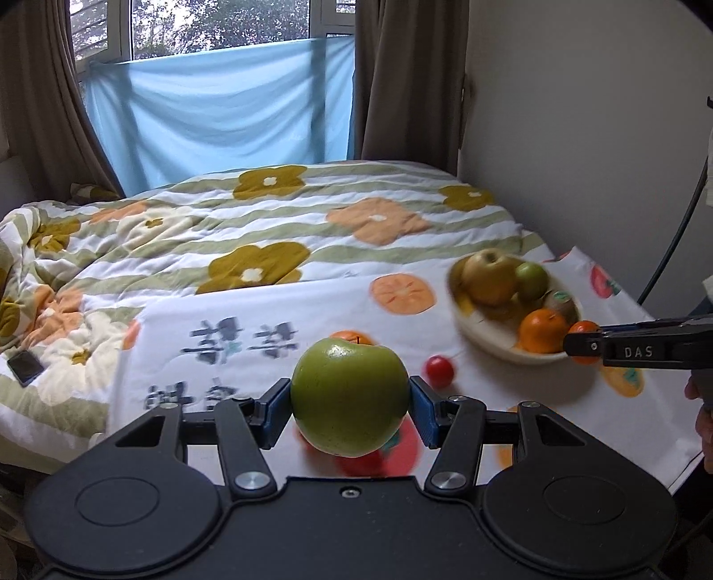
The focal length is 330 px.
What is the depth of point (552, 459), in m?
0.062
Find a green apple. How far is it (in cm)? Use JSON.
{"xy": [350, 391], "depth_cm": 12.3}
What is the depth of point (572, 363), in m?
0.340
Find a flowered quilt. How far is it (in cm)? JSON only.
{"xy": [80, 271], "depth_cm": 75.9}
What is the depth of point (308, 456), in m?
0.262
